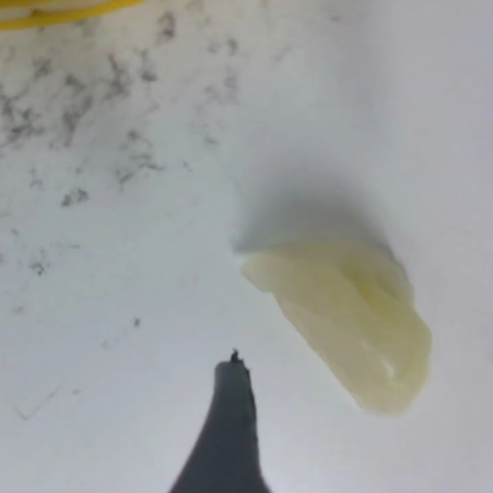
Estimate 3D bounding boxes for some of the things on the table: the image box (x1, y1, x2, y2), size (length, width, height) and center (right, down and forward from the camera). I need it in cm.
pale yellow translucent piece: [242, 239, 431, 414]; [5.2, 3.2, 2.5]; [3.0, 1.8, 16.3] cm

